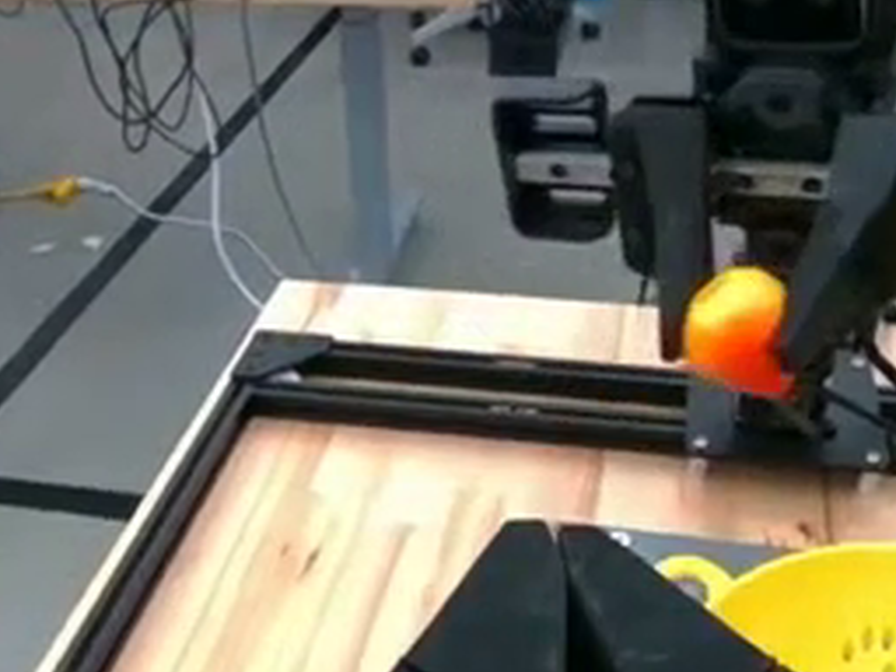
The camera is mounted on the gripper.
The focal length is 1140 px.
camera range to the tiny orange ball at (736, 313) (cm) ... 29
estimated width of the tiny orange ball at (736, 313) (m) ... 0.02
